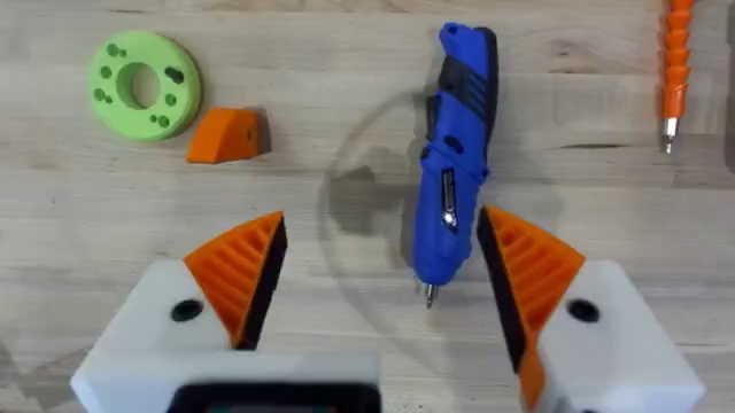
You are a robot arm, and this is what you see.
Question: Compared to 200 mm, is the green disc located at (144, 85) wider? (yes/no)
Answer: No.

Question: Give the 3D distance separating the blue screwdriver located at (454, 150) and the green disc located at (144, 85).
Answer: approx 27 cm

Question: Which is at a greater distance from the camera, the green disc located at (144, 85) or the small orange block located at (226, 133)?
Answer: The green disc, by depth.

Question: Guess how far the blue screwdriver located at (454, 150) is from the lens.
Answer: Roughly 32 cm.

